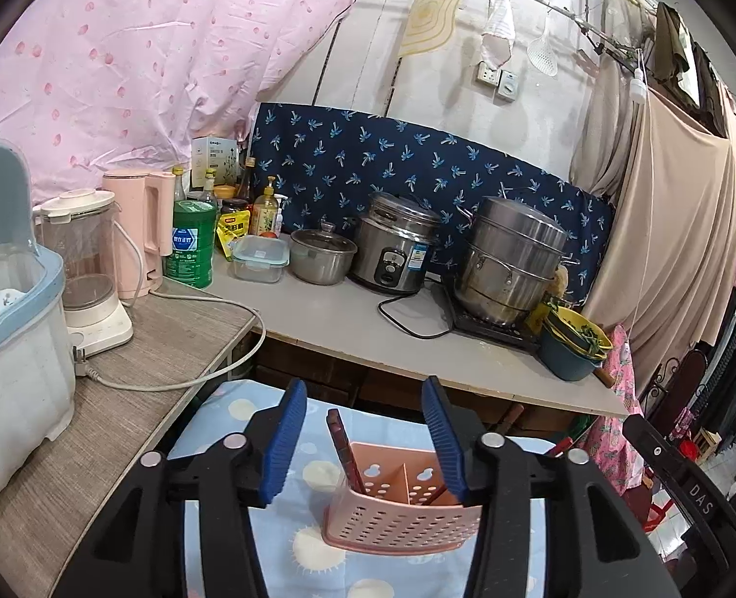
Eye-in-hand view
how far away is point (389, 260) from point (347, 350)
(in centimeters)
About 32.7 centimeters.
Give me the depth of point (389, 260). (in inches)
About 32.1 inches.
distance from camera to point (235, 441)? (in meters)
About 0.073 meters.
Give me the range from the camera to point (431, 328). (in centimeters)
About 76.2 centimeters.
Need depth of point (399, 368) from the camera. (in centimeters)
About 57.6 centimeters.
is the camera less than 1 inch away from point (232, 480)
No.
